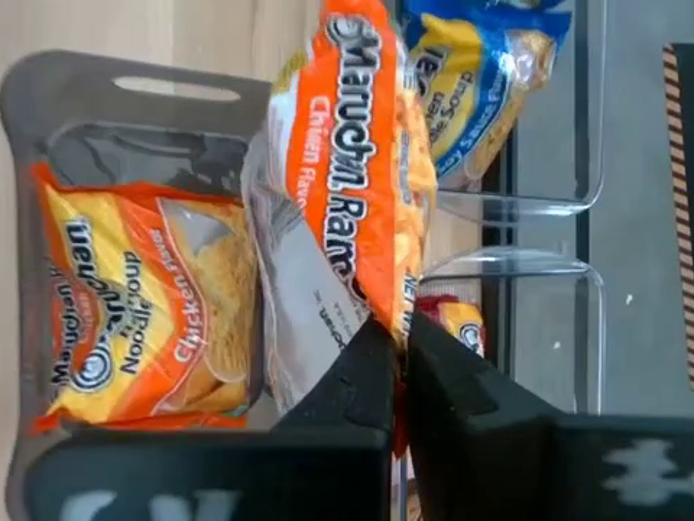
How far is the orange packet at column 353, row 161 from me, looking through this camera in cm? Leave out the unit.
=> 10.3
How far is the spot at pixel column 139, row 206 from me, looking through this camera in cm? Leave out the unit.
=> 23.0
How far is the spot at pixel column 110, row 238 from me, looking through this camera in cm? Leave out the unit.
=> 21.6
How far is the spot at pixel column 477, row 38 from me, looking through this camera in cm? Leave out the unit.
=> 24.1
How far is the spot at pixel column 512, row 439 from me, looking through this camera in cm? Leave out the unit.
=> 4.6
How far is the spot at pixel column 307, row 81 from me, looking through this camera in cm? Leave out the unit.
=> 11.0
